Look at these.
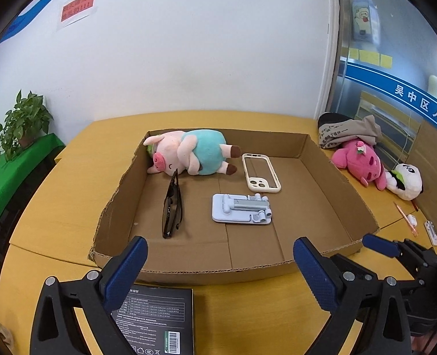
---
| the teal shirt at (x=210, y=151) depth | 36 cm |
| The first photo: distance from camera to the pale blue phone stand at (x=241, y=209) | 31 cm |
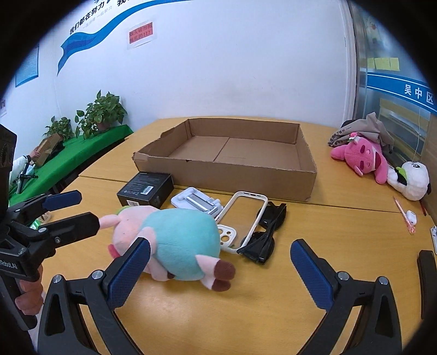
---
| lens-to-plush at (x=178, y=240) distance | 18 cm |
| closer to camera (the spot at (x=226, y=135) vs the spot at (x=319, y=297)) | the spot at (x=319, y=297) |
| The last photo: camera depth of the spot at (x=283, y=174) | 31 cm |
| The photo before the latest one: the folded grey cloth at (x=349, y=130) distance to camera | 52 cm |
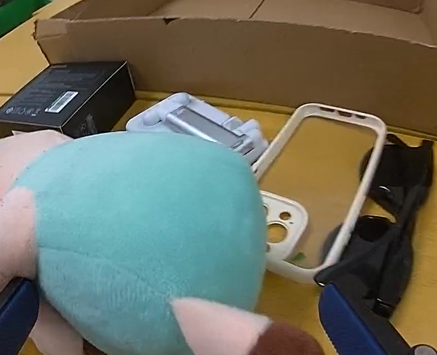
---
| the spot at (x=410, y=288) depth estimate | 16 cm |
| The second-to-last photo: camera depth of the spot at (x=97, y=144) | 96 cm |
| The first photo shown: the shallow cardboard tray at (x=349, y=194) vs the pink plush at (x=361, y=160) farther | the pink plush |
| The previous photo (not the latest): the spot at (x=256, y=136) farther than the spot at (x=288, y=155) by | 10 cm |
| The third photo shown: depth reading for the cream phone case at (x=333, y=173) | 22 cm |
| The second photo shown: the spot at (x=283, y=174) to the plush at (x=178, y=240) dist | 24 cm |
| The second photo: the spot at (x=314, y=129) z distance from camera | 79 cm |
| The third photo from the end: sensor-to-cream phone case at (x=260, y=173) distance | 43 cm |
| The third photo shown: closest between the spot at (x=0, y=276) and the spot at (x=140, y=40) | the spot at (x=0, y=276) |
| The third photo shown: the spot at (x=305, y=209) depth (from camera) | 20 cm |
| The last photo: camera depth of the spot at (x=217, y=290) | 9 cm |
